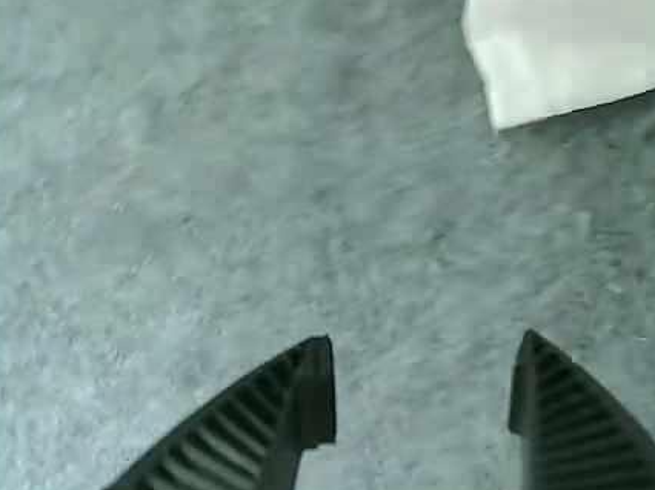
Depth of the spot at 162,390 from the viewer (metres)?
0.244
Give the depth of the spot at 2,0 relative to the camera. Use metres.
0.216
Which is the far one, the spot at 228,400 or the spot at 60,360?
spot at 60,360
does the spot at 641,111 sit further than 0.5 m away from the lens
No
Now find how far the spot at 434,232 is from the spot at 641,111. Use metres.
0.069
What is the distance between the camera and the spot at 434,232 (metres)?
0.210
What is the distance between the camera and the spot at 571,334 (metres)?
0.212
